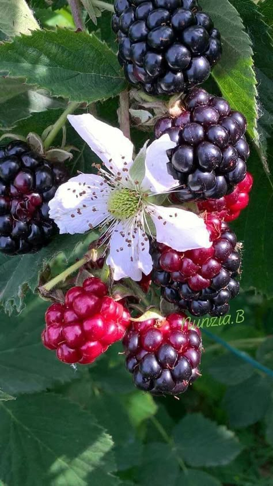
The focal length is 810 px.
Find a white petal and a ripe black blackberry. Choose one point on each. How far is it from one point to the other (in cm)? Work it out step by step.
White petal: at (105, 142), depth ≈ 18.0 cm
Ripe black blackberry: at (206, 147), depth ≈ 16.6 cm
Offset across the image ≈ 2.2 cm
Depth offset = 18.0 - 16.6 = 1.4 cm
Total distance = √(offset across the image² + depth offset²) = √(2.2² + 1.4²) = 2.6 cm
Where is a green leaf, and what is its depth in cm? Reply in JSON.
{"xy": [205, 441], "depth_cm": 30.8}
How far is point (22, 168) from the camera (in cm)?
18.5
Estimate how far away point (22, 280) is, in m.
0.204
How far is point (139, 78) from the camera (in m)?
0.175
